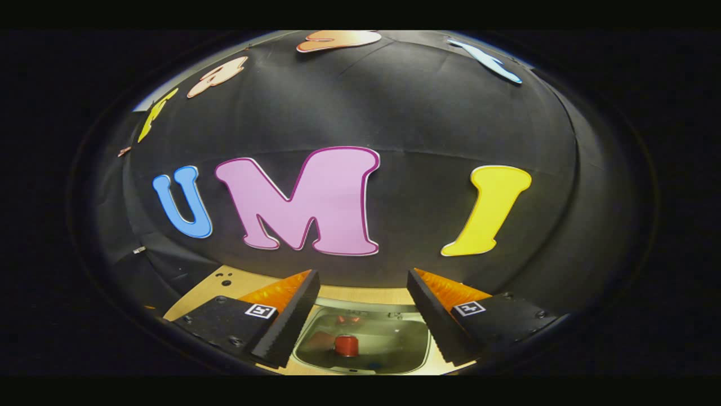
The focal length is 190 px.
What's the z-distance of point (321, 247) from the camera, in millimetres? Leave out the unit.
404
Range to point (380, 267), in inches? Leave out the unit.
17.2
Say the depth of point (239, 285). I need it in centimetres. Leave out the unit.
62.0
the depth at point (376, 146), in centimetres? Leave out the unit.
28.5
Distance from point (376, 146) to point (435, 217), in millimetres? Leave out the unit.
201
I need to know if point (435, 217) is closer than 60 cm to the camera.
yes
